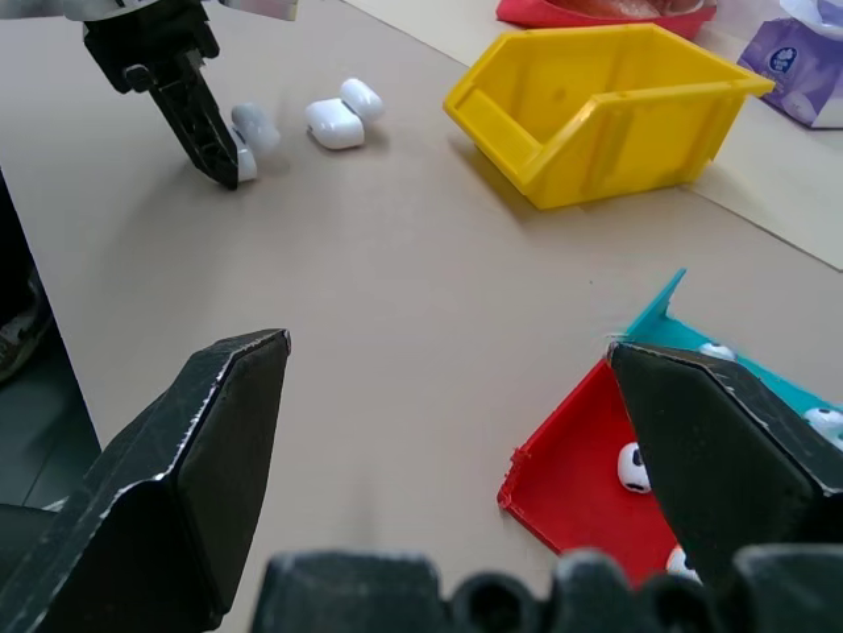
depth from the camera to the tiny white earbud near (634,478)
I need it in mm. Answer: 192 mm
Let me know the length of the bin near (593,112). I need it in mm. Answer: 196 mm
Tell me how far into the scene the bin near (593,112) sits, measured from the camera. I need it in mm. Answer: 287 mm
